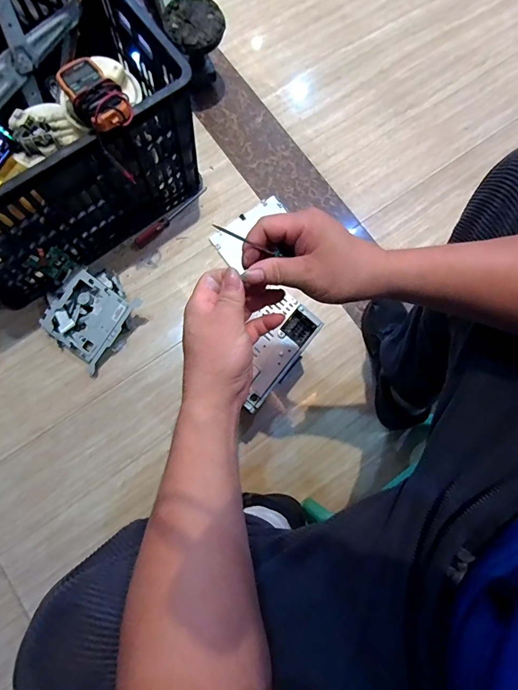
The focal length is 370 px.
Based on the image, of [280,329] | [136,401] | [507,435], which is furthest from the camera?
[136,401]

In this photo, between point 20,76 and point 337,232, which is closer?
point 337,232

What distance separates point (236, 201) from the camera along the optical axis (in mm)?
824

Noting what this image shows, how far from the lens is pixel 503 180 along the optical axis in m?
0.394

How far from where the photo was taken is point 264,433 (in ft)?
2.404

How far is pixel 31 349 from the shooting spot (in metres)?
0.748

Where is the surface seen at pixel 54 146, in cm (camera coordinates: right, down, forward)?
(-32.0, -31.1, 56.3)

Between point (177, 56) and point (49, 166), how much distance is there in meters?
0.255

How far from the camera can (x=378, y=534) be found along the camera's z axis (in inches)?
15.11

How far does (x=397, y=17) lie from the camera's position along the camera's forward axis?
0.937m

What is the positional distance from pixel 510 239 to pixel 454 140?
0.741 m

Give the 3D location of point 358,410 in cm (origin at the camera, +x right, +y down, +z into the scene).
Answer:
(19.7, 12.9, 75.1)

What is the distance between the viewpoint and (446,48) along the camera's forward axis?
93.6 centimetres

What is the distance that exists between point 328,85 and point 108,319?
76.5cm

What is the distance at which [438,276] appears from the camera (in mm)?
313

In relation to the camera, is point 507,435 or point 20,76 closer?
point 507,435

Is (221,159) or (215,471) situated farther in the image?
(221,159)

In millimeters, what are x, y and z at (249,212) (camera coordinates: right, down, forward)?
(-22, -294, 814)

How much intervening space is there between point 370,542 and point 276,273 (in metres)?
0.280

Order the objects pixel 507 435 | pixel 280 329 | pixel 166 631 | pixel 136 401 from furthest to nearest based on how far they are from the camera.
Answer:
pixel 136 401
pixel 280 329
pixel 507 435
pixel 166 631

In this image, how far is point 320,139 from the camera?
2.826 ft

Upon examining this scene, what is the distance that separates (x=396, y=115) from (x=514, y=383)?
2.539ft

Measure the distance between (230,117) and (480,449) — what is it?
846mm
